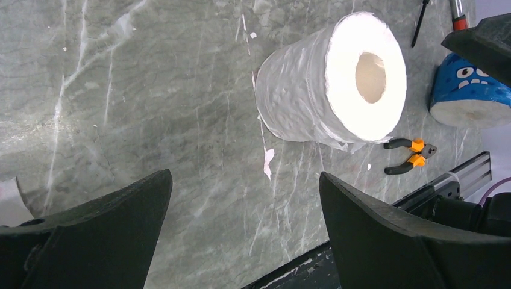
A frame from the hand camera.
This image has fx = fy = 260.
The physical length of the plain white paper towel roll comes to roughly 5.4 inches.
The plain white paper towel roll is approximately 3.7 inches in width.
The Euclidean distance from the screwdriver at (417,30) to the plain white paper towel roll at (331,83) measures 14.0 inches.
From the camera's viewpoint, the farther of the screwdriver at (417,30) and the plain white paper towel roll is the screwdriver.
